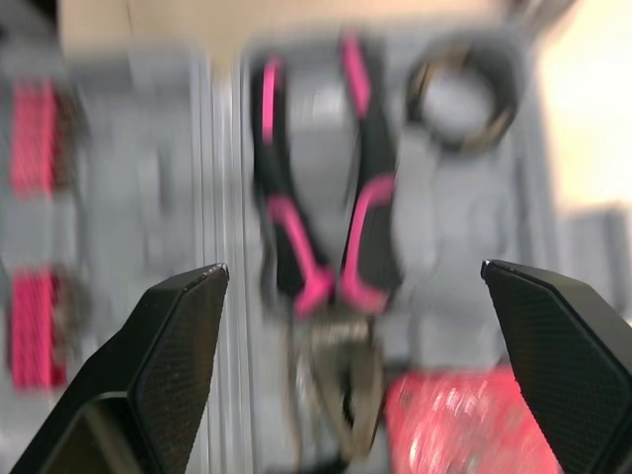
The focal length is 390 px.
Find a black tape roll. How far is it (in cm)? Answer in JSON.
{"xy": [486, 61], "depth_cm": 16.1}
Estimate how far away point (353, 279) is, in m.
0.145
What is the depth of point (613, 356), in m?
0.058
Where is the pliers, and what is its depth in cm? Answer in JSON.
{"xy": [369, 272], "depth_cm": 14.5}
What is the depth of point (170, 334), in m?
0.065
